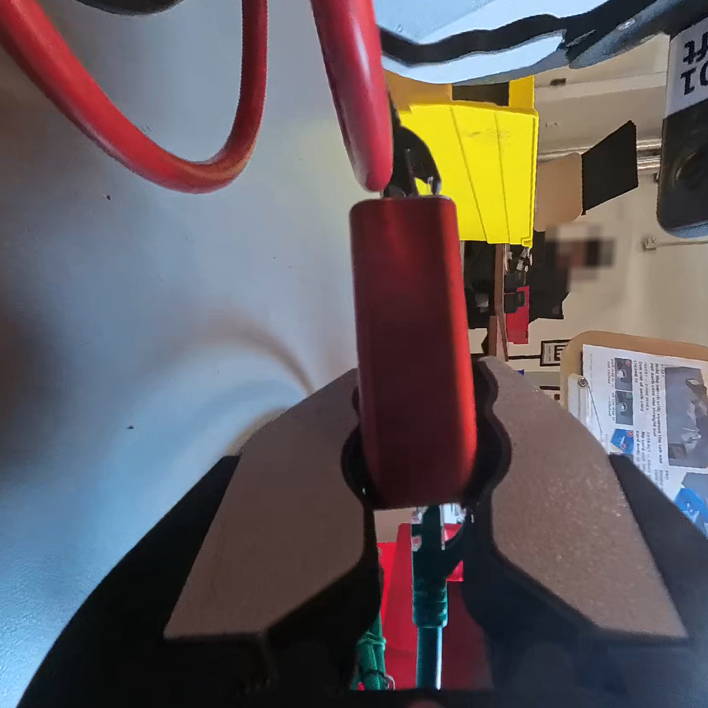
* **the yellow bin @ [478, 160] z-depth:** 0.348 metres.
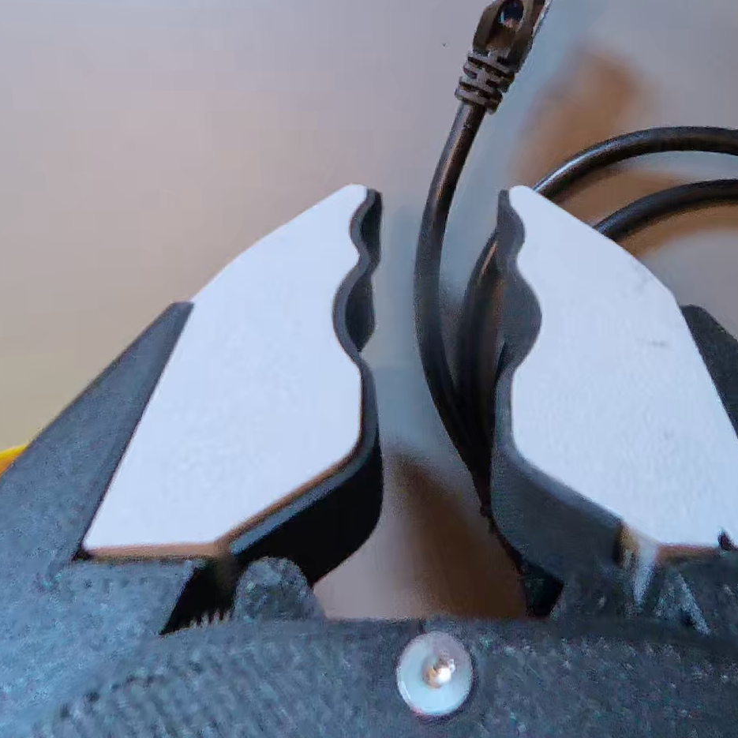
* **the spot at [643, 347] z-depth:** 0.084 metres.
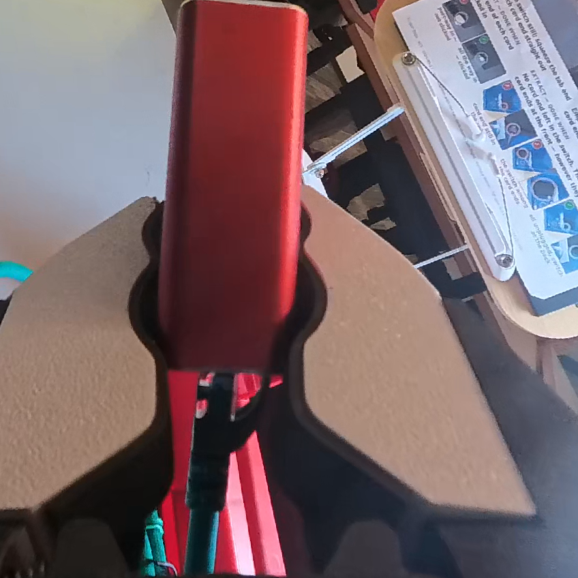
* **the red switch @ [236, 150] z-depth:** 0.089 metres.
